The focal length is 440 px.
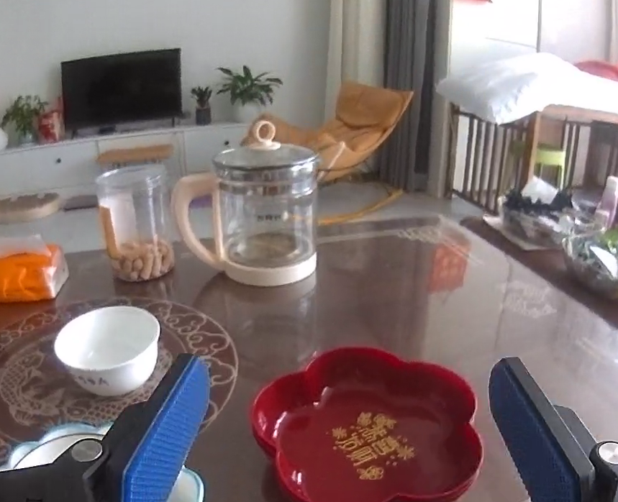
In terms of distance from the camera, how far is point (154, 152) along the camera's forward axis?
2604 mm

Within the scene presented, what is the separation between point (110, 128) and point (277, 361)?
2751mm

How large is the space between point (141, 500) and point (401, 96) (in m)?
2.323

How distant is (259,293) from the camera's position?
594 mm

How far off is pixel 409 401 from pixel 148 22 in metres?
2.959

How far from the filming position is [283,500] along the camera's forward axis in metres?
0.296

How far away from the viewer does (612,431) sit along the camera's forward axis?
12.71 inches

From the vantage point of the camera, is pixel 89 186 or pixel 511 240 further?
pixel 89 186

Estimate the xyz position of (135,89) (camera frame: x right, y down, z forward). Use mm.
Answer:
(-1161, -1052, 2644)

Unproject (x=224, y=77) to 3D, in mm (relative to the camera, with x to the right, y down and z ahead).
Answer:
(-584, -1158, 2790)

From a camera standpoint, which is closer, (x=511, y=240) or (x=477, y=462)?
(x=477, y=462)

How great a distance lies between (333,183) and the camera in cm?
279.8

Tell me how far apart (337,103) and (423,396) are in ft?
7.961

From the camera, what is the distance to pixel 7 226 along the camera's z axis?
2246 millimetres

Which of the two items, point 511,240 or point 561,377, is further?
point 511,240

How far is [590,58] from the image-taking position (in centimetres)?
252.5

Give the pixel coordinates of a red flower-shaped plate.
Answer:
(365,432)

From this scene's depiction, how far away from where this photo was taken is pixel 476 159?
2.286 meters
